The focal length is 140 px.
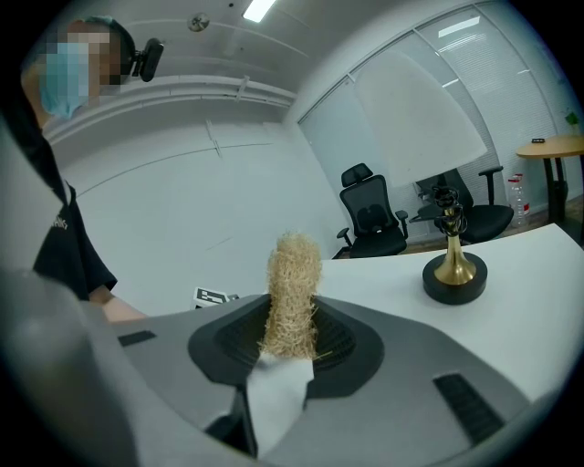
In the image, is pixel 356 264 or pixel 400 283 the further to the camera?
pixel 356 264

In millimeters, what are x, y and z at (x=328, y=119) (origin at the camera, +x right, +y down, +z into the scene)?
(552, -1604, 1646)

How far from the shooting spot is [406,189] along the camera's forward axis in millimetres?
1366

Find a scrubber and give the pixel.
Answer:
(292, 293)

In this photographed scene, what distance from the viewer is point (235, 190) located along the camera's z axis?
4.907 feet

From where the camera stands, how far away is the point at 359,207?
4.689 feet

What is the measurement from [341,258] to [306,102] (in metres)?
2.59

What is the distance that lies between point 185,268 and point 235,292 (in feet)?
1.77

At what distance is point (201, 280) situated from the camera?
1.13 metres

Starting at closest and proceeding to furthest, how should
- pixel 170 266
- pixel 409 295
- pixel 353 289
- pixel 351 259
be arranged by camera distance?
1. pixel 409 295
2. pixel 353 289
3. pixel 351 259
4. pixel 170 266

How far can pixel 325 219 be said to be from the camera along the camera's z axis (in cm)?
221.5

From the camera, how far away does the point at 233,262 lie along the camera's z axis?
4.367 feet

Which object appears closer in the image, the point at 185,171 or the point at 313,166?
the point at 185,171

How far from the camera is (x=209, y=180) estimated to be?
1.34 metres

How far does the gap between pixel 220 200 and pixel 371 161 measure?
1909 mm

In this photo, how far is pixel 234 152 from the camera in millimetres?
1562

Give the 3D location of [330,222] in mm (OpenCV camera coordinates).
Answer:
(678, -128, 2286)

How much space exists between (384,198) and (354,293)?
4.306ft
